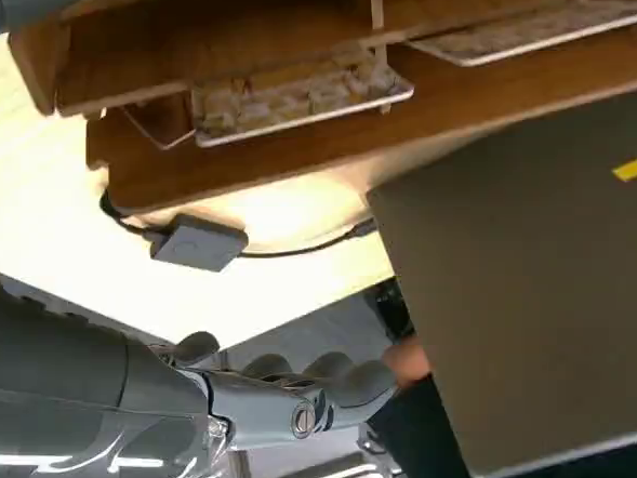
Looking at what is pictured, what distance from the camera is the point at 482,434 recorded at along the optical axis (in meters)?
0.22

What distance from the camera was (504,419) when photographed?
0.22 m

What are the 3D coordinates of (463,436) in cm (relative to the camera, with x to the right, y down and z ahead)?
(6.5, 9.0, 21.9)

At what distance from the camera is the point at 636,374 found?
0.690 ft

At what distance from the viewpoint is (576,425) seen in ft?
0.67

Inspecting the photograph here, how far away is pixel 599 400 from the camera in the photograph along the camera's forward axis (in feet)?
0.68

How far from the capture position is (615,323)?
0.23 meters

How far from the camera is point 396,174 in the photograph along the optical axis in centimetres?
40.4

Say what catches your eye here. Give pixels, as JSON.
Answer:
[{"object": "cable", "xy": [197, 244]}]

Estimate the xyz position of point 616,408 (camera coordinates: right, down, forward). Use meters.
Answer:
(0.122, 0.070, 0.203)

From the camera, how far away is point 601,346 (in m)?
0.23
